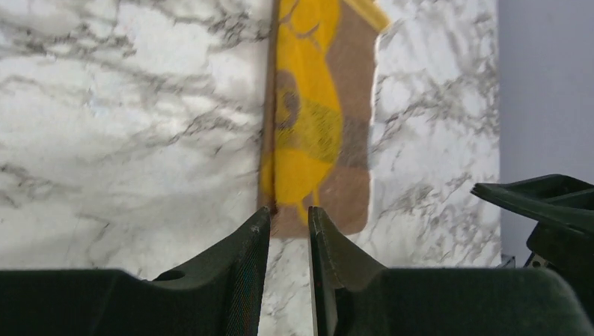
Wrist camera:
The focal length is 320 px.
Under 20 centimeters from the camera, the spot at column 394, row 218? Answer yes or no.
No.
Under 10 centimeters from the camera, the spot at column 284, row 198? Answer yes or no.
No.
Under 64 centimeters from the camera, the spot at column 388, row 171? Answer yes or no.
Yes.
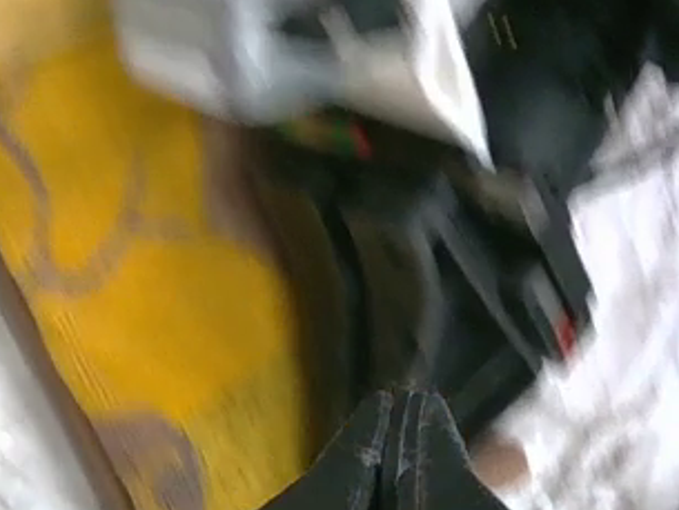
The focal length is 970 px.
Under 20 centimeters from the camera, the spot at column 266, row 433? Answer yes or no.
No.
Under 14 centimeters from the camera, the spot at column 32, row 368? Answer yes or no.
No.
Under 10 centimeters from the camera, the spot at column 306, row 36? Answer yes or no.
No.
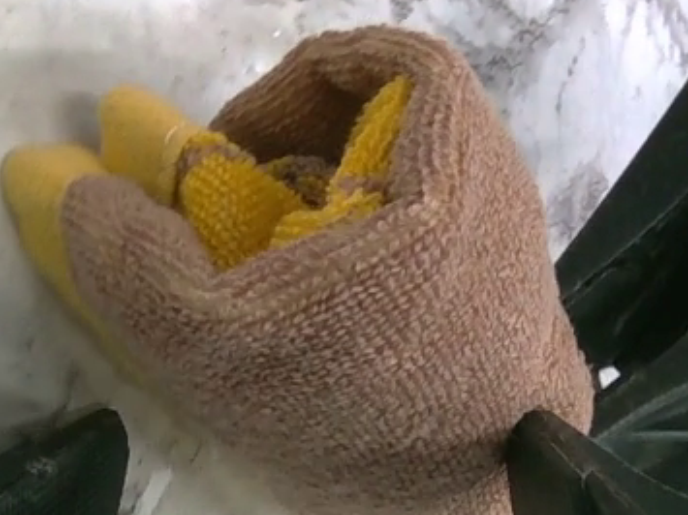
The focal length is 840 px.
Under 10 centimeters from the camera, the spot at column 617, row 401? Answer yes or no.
No.
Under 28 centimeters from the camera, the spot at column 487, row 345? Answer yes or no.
Yes.
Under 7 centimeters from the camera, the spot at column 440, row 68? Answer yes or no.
No.
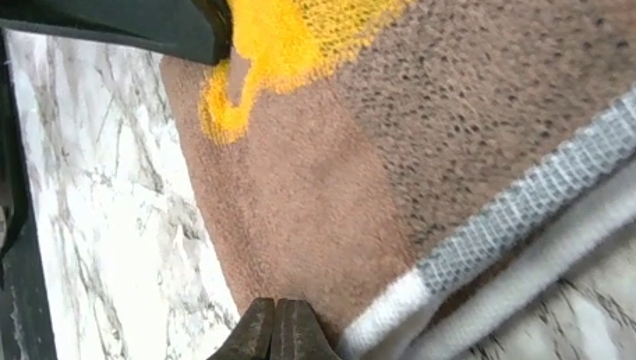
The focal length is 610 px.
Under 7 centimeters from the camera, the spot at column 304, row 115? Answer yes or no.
No.
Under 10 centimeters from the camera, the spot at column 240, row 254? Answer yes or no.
No.
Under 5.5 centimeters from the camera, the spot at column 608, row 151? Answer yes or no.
No.
